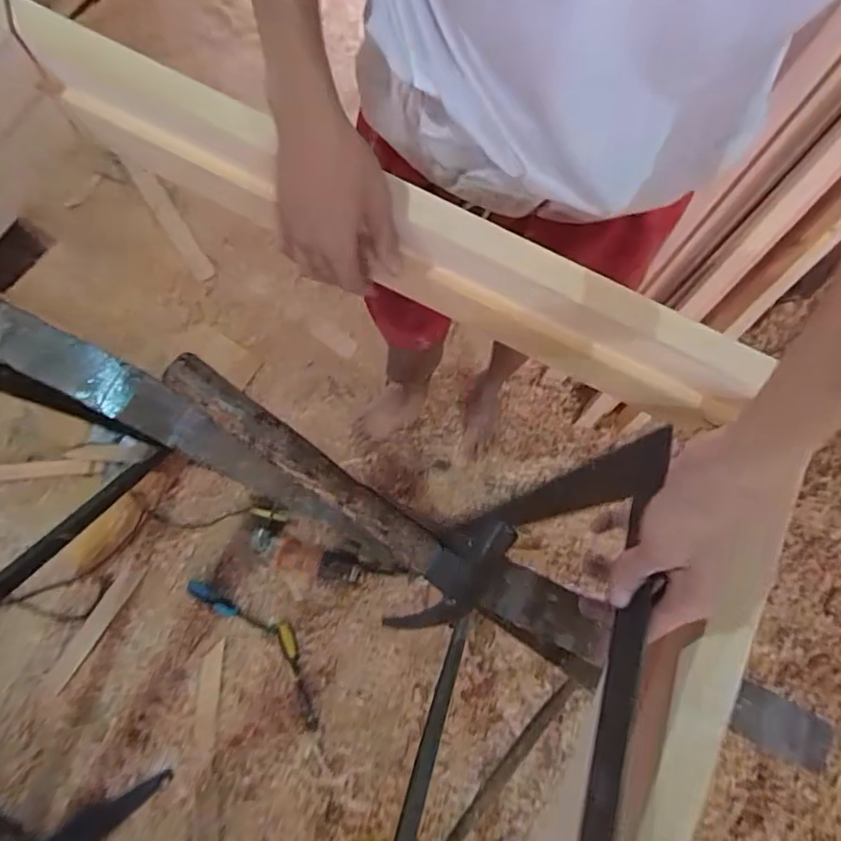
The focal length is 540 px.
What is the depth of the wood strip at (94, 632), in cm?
120.8
